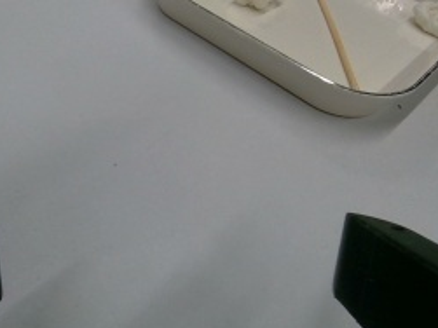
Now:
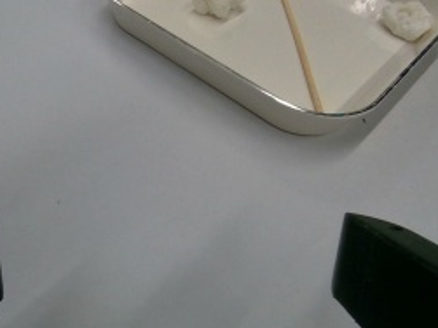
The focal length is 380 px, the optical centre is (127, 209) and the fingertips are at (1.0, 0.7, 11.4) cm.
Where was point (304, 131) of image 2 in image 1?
[343, 112]
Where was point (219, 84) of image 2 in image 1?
[261, 65]
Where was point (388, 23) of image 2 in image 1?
[419, 20]
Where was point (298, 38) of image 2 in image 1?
[333, 30]
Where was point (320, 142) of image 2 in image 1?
[358, 124]
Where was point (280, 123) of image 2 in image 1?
[320, 103]
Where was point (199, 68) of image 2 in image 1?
[244, 50]
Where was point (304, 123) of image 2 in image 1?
[344, 102]
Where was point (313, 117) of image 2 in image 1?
[352, 96]
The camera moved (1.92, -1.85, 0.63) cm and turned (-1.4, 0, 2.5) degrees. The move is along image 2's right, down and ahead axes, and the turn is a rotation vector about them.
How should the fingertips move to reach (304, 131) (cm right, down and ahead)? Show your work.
In image 1: (343, 112)
Lens distortion: small
With the camera's turn undone = (343, 112) rotated by (1.4, 0, -2.5) degrees = (340, 93)
Disparity in y = 93 - 131 = -38 px
Pixels from centre = 93 - 209 = -116 px
Depth = (focal length * move down - pixels from centre * move ahead) / disparity = (380 * (-1.85) - (-116) * 0.63) / (-38) = (-703 - (-73.08)) / (-38) = -629.92 / (-38) = 16.6 cm
Right of the camera = (x - centre x) * depth / focal length = (304 - 127) * 16.6 / 380 = 7.7 cm
Down from the camera = (y - centre y) * depth / focal length = (131 - 209) * 16.6 / 380 = -3.4 cm
Offset = (right, down, depth) - fingertips = (7.7, -3.4, 16.6) - (1.0, 0.7, 11.4) = (6.7, -4.1, 5.2) cm
Would closing now pinch that exact spot? no
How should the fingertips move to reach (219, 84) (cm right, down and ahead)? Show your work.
In image 1: (261, 65)
Lens distortion: small
With the camera's turn undone = (261, 65) rotated by (1.4, 0, -2.5) degrees = (256, 48)
Disparity in x = 256 - 219 = 37 px
Pixels from centre = 256 - 127 = 129 px
Depth = (focal length * move right - pixels from centre * move ahead) / disparity = (380 * 1.92 - 129 * 0.63) / 37 = (729.6 - 81.27) / 37 = 648.33 / 37 = 17.5 cm
Right of the camera = (x - centre x) * depth / focal length = (219 - 127) * 17.5 / 380 = 4.2 cm
Down from the camera = (y - centre y) * depth / focal length = (84 - 209) * 17.5 / 380 = -5.8 cm
Offset = (right, down, depth) - fingertips = (4.2, -5.8, 17.5) - (1.0, 0.7, 11.4) = (3.2, -6.5, 6.1) cm
Would closing now pinch that exact spot? no
